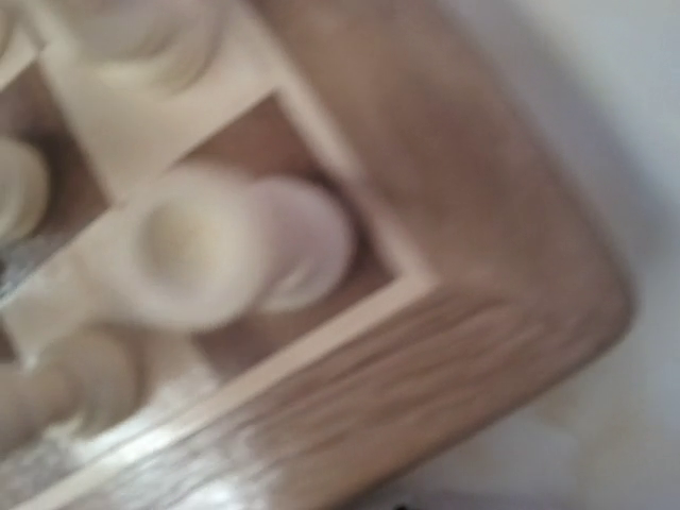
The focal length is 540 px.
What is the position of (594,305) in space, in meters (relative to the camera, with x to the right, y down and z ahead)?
(0.043, 0.008, 0.085)

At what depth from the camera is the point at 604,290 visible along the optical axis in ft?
0.279

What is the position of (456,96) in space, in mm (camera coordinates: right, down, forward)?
(21, -27, 89)

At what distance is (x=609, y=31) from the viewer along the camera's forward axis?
3.37 inches

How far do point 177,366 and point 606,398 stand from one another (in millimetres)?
76

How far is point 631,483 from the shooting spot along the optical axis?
8.6 centimetres

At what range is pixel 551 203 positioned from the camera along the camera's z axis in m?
0.087

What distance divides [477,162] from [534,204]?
0.039ft

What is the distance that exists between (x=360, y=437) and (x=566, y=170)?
0.058 metres

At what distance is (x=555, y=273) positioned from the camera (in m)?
0.086

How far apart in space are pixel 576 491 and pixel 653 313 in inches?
1.36

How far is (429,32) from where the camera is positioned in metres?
0.091

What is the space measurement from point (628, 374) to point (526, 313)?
0.022 meters

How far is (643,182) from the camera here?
0.085 m

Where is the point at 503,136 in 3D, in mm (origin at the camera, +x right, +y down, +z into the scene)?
(28, -20, 88)

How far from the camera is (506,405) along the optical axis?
3.46 inches

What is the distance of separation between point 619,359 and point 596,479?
0.073 feet

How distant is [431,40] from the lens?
0.091 meters
